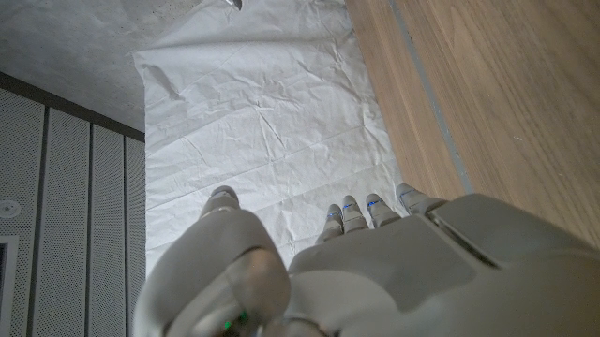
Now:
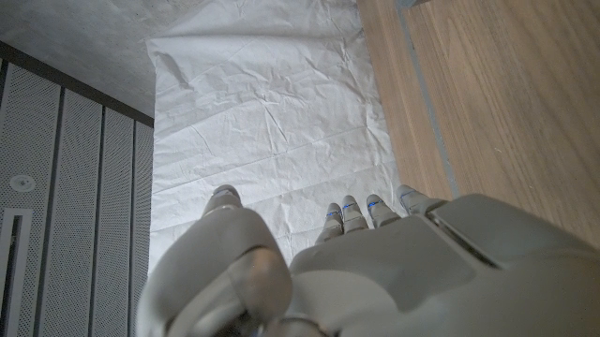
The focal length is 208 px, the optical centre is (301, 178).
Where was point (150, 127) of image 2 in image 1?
[141, 142]
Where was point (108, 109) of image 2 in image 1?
[96, 126]
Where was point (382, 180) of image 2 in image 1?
[384, 179]
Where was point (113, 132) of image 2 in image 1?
[103, 149]
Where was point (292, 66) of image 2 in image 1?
[284, 71]
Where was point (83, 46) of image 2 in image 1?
[67, 63]
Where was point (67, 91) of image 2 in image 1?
[52, 110]
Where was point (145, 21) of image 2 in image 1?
[131, 34]
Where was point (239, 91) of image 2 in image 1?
[232, 98]
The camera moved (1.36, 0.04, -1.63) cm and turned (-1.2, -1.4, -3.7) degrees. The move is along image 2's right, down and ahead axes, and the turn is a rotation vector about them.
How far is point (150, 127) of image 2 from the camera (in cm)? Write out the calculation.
Same point in image 1: (141, 142)
Lens distortion: small
With the camera's turn undone = (141, 142) rotated by (1.2, 1.4, 3.7) degrees = (151, 128)
Parallax in x = 151 - 150 = 1 px, too small to triangulate
Estimated depth: about 161.5 cm
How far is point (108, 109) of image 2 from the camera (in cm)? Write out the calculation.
Same point in image 1: (96, 126)
Lens distortion: small
With the camera's turn undone = (96, 126) rotated by (1.2, 1.4, 3.7) degrees = (108, 110)
Parallax in y = 110 - 109 = 1 px, too small to triangulate
Estimated depth: about 133.8 cm
